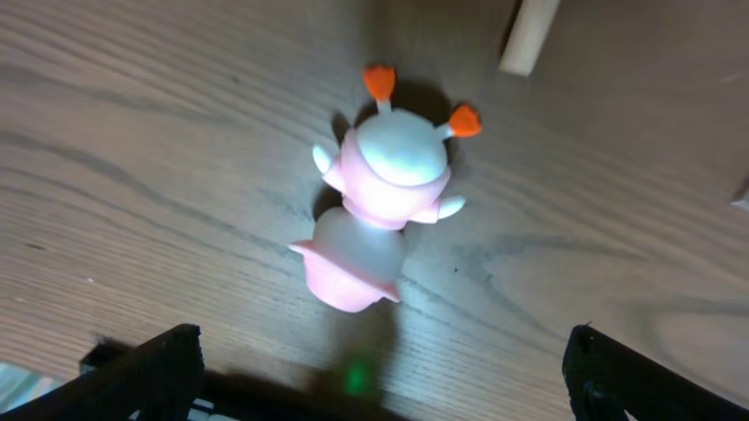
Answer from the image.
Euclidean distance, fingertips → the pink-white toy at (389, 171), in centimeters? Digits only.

9.0

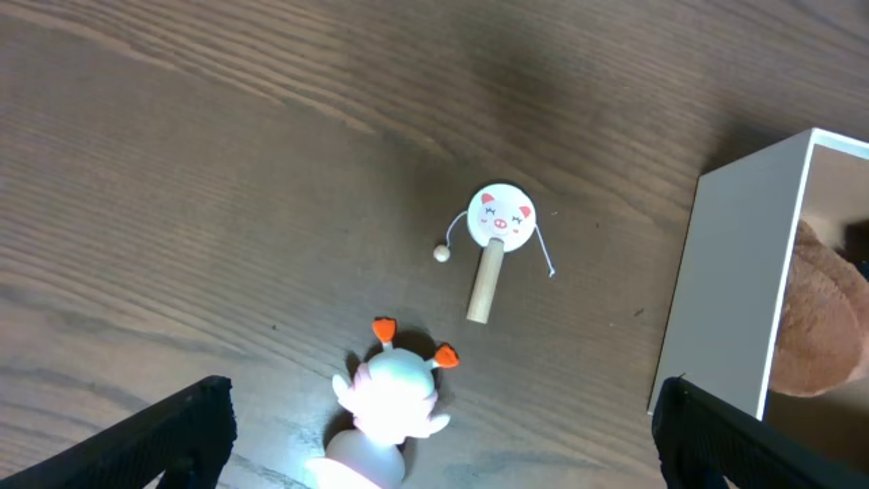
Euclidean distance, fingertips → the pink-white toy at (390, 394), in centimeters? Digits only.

18.4

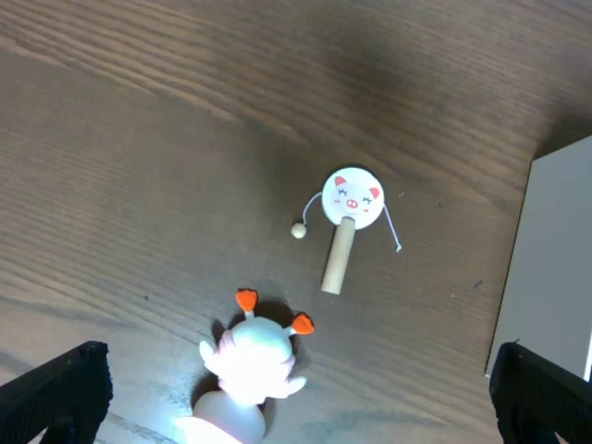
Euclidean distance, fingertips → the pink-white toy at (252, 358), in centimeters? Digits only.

18.4

